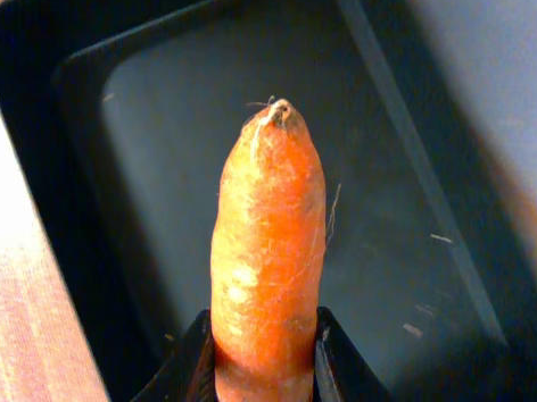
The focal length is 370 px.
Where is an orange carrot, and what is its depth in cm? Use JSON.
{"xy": [266, 252], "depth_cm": 7.3}
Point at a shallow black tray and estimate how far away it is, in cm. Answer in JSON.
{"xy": [125, 82], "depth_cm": 20.3}
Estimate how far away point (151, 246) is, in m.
0.197
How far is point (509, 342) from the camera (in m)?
0.193
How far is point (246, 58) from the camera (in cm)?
20.4
